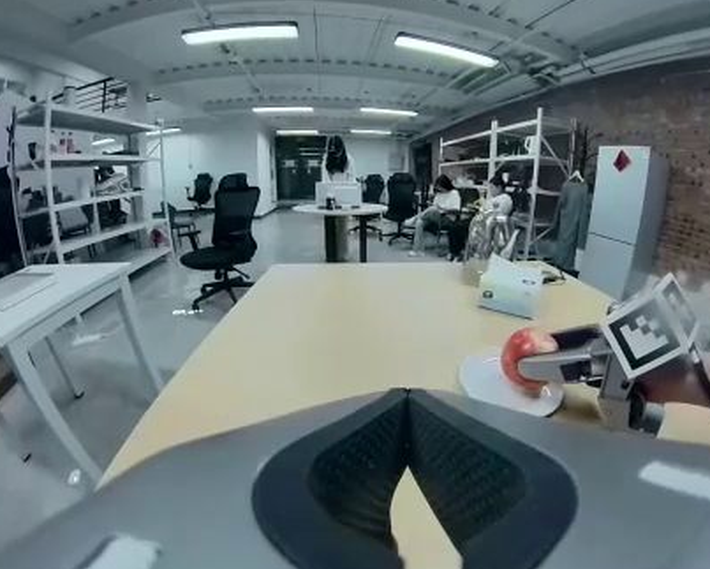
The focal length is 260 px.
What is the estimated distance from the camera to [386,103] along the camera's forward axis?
4.625 metres

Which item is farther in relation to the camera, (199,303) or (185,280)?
(185,280)

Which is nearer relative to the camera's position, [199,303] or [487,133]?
[199,303]

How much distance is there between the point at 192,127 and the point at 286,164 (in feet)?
7.574

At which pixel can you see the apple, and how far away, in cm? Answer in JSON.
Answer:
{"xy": [525, 347], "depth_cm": 28.7}

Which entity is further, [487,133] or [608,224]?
[487,133]

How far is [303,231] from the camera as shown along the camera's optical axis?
4.753m

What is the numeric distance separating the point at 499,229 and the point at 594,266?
218.4 centimetres

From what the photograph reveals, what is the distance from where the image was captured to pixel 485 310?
1.805ft

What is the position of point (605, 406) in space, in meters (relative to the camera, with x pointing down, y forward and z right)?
(0.137, 0.195, 0.257)

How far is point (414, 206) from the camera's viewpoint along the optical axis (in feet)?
13.494

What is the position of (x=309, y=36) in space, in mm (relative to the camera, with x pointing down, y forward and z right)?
(-2948, 2473, -677)

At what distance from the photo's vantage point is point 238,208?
227.5 centimetres

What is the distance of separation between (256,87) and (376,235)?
342.3cm

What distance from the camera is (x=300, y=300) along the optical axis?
0.630 meters

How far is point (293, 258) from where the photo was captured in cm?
342.5

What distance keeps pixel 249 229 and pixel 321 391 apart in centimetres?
217.6

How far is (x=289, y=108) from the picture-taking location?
4.458m
